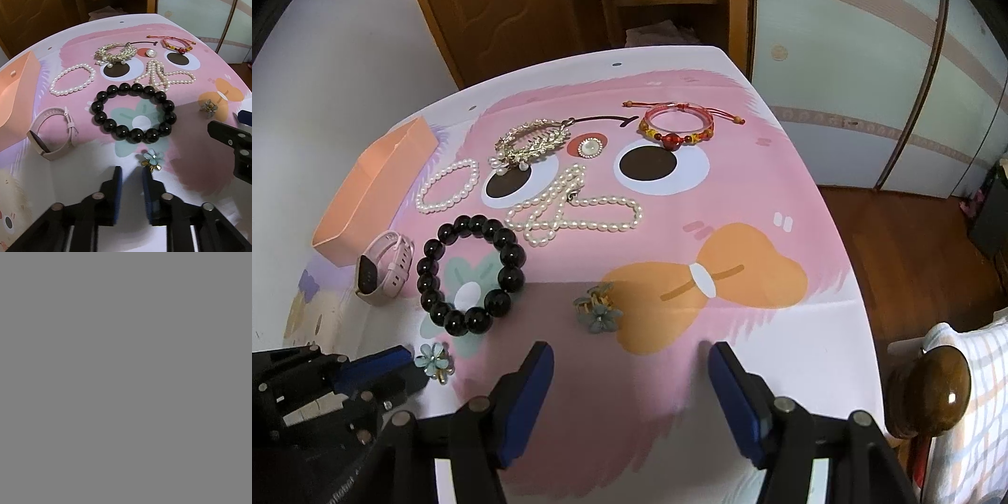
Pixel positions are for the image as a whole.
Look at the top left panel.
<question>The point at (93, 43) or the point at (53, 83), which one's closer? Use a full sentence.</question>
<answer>Weighing the point at (53, 83) against the point at (93, 43) for camera distance, the nearer is the point at (53, 83).</answer>
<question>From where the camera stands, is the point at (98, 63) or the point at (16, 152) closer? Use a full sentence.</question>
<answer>Between the point at (98, 63) and the point at (16, 152), the one closer to the camera is the point at (16, 152).</answer>
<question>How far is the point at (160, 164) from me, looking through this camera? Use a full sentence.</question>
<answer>Relative to the camera, the point at (160, 164) sits at a depth of 128 millimetres.</answer>
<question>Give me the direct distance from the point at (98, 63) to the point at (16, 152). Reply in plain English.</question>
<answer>Straight-line distance, the point at (98, 63) to the point at (16, 152): 188 millimetres.</answer>
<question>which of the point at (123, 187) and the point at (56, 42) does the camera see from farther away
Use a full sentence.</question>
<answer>Measured from the camera, the farther of the point at (123, 187) and the point at (56, 42) is the point at (56, 42).</answer>
